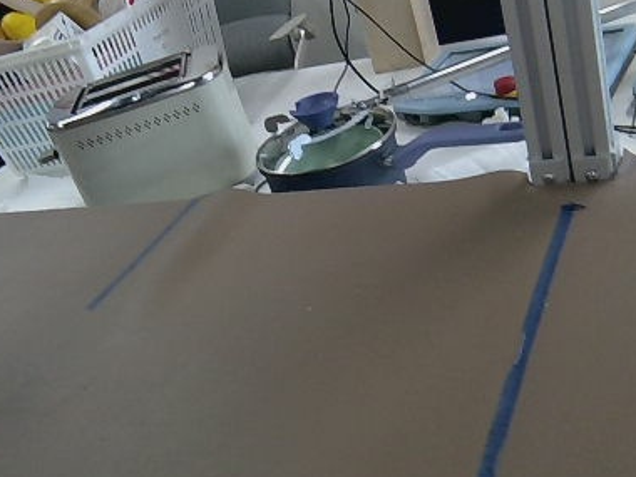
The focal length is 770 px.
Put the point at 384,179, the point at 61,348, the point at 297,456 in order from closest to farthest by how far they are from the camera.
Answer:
the point at 297,456 < the point at 61,348 < the point at 384,179

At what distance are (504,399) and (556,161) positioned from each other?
0.768 ft

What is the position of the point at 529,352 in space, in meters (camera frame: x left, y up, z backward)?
(-0.130, -0.070, -0.480)

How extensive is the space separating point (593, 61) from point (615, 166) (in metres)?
0.088

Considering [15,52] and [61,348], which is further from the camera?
[15,52]

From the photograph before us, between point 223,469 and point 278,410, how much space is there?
5.3cm

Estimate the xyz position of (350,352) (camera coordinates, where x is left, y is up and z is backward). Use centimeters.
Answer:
(-2.2, -7.8, -53.3)

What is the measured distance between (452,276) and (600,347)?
0.435 feet

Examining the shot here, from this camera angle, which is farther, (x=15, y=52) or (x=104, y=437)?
(x=15, y=52)

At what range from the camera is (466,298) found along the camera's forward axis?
21.46 inches

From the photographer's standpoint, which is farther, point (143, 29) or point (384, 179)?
point (143, 29)

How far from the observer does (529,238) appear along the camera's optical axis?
584mm

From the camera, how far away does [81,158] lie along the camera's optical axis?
996 mm

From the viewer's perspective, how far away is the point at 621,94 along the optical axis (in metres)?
0.960

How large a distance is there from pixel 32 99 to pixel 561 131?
96.2 centimetres

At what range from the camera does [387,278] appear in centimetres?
59.6

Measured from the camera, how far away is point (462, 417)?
450mm

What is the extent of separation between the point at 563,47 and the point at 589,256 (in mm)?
151

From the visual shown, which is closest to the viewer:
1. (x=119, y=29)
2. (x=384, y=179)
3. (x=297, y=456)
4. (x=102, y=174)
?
(x=297, y=456)

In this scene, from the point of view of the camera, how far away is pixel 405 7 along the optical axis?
4.084ft

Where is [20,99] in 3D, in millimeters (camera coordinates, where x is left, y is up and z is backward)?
(498, 233, -1288)

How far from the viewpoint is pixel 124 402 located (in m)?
0.562

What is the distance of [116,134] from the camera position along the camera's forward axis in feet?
3.214
